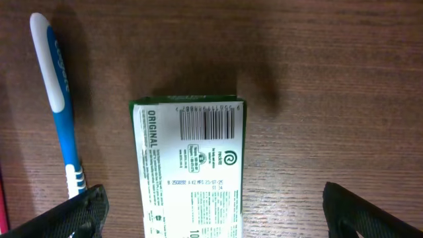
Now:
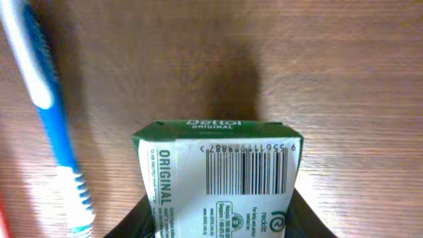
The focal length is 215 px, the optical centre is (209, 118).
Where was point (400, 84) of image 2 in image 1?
[345, 101]
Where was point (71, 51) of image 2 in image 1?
[82, 66]
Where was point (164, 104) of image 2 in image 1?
hidden
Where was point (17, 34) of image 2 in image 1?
[41, 51]
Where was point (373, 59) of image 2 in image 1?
[325, 81]
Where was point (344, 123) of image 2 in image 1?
[304, 130]
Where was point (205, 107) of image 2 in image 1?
hidden
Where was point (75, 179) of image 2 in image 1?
[76, 176]
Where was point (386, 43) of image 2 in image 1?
[333, 69]
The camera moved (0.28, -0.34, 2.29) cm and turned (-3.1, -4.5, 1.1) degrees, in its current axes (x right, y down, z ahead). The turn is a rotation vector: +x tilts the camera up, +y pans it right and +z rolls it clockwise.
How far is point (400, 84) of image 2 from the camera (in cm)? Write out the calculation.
Match in image 1: (345, 101)
Lens distortion: small
With the camera's turn undone = (345, 101) rotated by (3.1, 4.5, -1.1) degrees = (370, 85)
Parallax in x = 370 - 400 = -30 px
Pixels from centre = 370 - 209 = 161 px
Depth = (focal length * move right - pixels from centre * move ahead) / parallax = (215 * 0.28 - 161 * 2.29) / (-30) = (60.2 - 368.69) / (-30) = -308.49 / (-30) = 10.3 cm
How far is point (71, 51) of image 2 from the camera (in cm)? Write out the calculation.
Match in image 1: (82, 66)
Lens distortion: small
With the camera's turn undone = (82, 66) rotated by (3.1, 4.5, -1.1) degrees = (101, 58)
Parallax in x = 101 - 71 = 30 px
Pixels from centre = 101 - 209 = -108 px
Depth = (focal length * move right - pixels from centre * move ahead) / parallax = (215 * 0.28 - (-108) * 2.29) / 30 = (60.2 - (-247.32)) / 30 = 307.52 / 30 = 10.3 cm
